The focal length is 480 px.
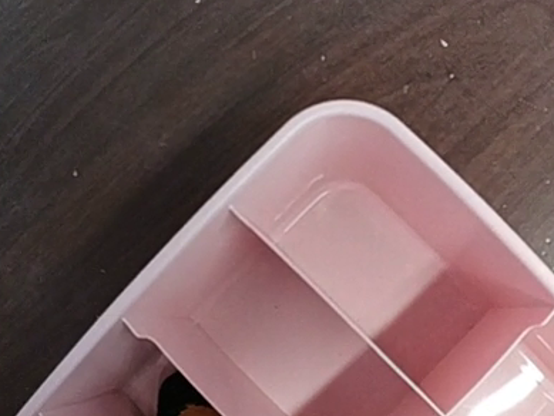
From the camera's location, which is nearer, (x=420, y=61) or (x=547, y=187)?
(x=547, y=187)

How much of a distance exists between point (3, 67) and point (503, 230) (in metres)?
0.33

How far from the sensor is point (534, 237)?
23.2cm

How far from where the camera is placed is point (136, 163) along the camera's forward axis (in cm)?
27.0

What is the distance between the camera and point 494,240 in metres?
0.16

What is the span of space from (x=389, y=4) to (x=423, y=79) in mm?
53

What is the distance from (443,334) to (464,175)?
0.278ft

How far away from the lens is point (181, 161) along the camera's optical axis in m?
0.27

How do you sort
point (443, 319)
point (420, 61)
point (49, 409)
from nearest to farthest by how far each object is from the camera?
point (49, 409)
point (443, 319)
point (420, 61)

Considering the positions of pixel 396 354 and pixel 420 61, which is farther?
pixel 420 61

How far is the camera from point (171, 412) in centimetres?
20.6

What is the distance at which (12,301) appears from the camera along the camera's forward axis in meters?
0.27

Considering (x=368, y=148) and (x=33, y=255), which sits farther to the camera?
(x=33, y=255)

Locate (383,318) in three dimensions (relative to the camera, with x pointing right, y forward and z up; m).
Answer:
(0.054, 0.232, -0.055)

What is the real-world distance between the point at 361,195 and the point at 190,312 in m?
0.11

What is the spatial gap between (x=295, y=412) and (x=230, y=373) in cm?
4.3

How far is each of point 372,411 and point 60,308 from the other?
0.611 ft

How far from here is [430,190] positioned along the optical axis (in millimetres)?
178

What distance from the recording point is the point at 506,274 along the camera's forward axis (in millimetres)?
174

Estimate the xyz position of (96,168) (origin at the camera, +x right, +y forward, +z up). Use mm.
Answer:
(-108, 273, 24)

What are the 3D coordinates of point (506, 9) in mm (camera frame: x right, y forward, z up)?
(139, 257, 126)

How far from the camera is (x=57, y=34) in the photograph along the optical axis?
0.30m

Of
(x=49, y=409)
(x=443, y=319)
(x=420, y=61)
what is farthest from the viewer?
(x=420, y=61)
